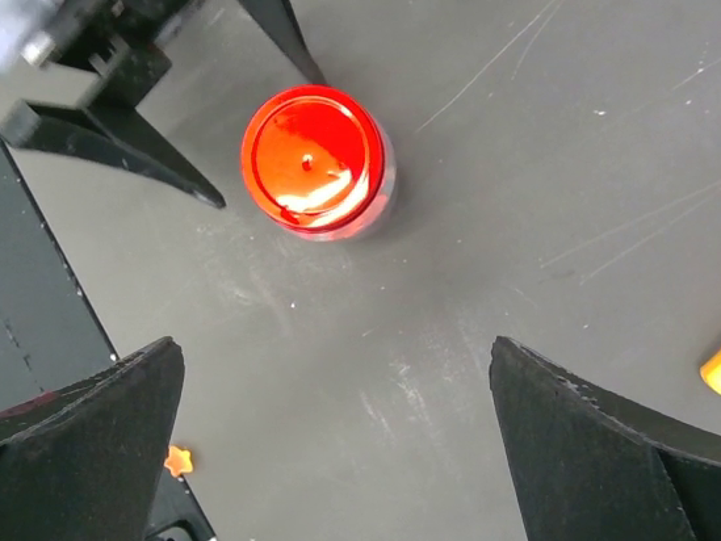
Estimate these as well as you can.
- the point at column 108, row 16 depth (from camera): 242 millimeters
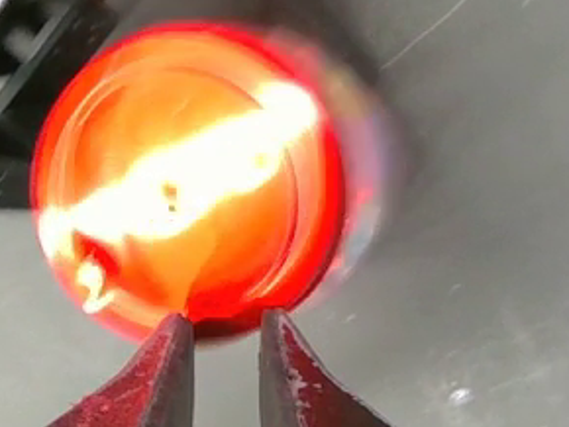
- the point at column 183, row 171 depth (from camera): 147 millimeters
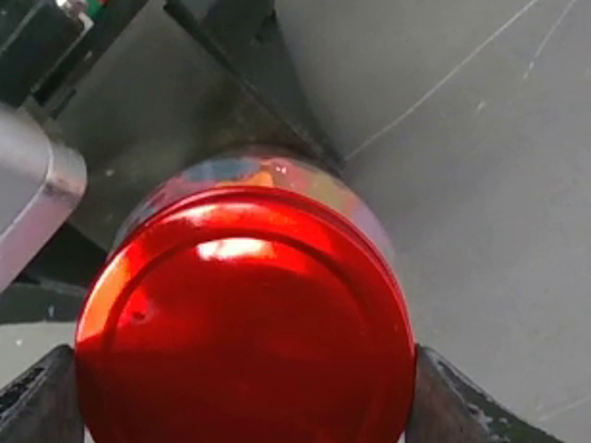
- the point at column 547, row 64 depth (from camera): 261 millimeters
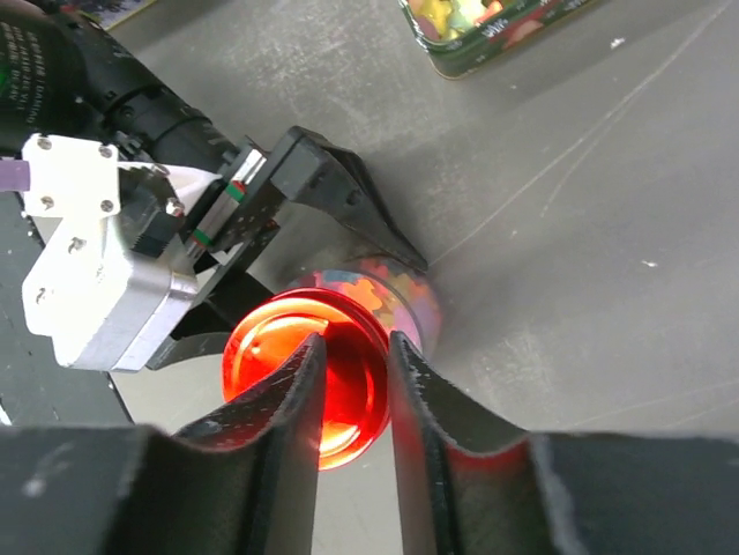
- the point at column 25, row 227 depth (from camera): 350 millimeters
